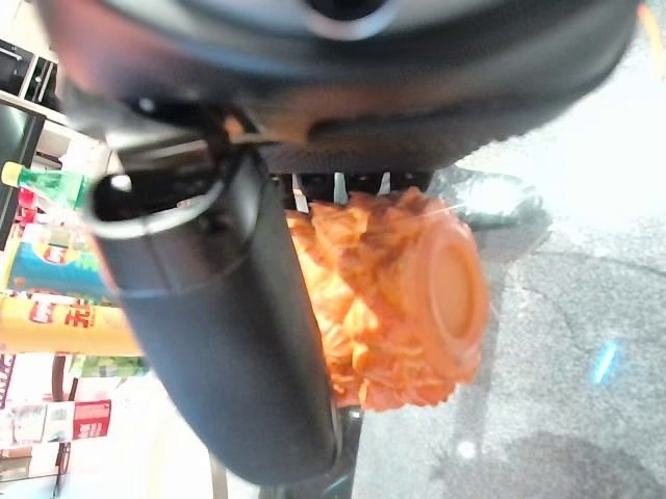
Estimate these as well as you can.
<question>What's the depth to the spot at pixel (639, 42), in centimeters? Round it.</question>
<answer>13 cm.</answer>
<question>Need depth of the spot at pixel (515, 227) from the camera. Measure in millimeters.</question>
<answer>161 mm.</answer>
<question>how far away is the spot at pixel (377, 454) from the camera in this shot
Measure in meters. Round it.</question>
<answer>0.20 m.</answer>
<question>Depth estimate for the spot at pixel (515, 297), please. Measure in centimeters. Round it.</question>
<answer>15 cm.</answer>
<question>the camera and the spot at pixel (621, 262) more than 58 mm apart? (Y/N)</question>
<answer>Y.</answer>
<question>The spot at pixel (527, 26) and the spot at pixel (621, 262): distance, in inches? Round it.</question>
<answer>5 in.</answer>
